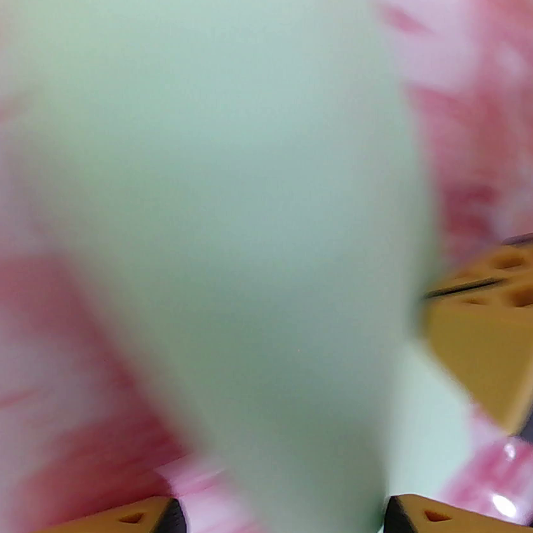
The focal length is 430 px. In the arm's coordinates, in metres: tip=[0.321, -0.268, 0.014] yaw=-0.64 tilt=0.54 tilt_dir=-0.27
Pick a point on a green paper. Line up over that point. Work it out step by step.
Green paper: at (214, 138)
Going straight down, the gripper lands at: (237, 479)
Error right in the picture ≈ -0.004 m
Error up in the picture ≈ 0.078 m
Picture right, in the arm's axes = (cos(yaw), sin(yaw)) = (cos(-0.64), sin(-0.64)) = (0.802, -0.597)
Picture up, in the arm's axes = (-sin(yaw), cos(yaw)) = (0.597, 0.802)
Move = error right * picture right + error up * picture up = -0.004 * (0.802, -0.597) + 0.078 * (0.597, 0.802) = (0.043, 0.065) m
Target = tip + move = (0.321, -0.268) + (0.043, 0.065) = (0.364, -0.203) m
Length of the move = sqrt(0.043^2 + 0.065^2) = 0.078 m
Already lined up (within 0.02 m)? 0.078 >= 0.02, so no
